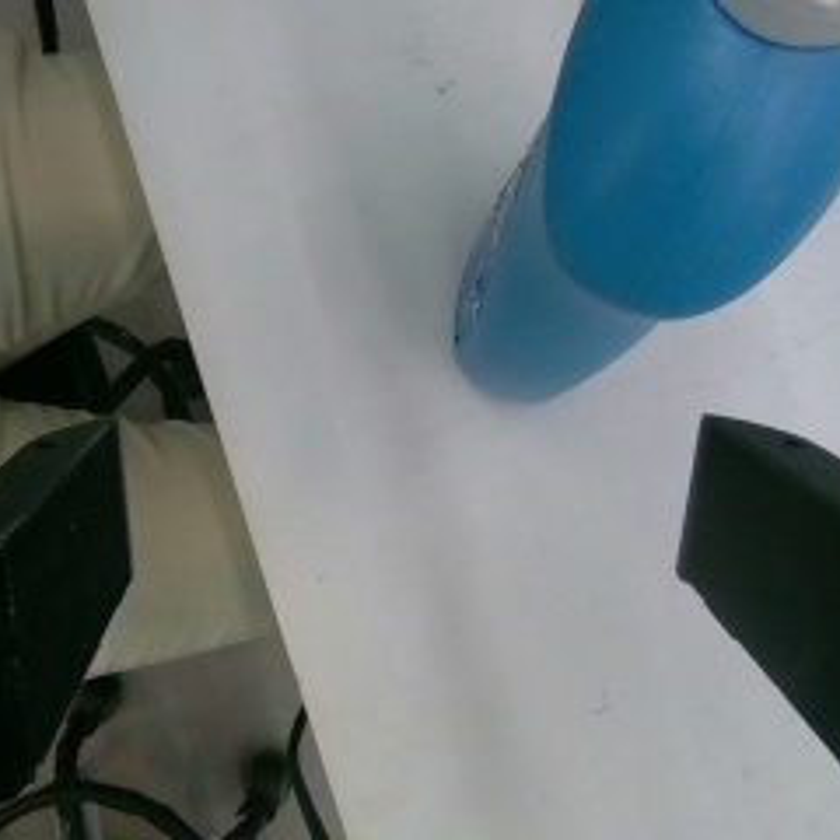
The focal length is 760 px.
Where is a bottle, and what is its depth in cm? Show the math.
Position in the image: (680, 173)
Edge pixels: (543, 123), (799, 238)
Span in the image = sqrt((799 - 543)^2 + (238 - 123)^2) = 281 px
True span: about 4.7 cm
Distance from the camera = focal length * true span / span in the image = 760 * 4.7 / 281 = 12.7 cm
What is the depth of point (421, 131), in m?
0.29
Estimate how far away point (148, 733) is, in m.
0.95
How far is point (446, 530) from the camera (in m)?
0.27
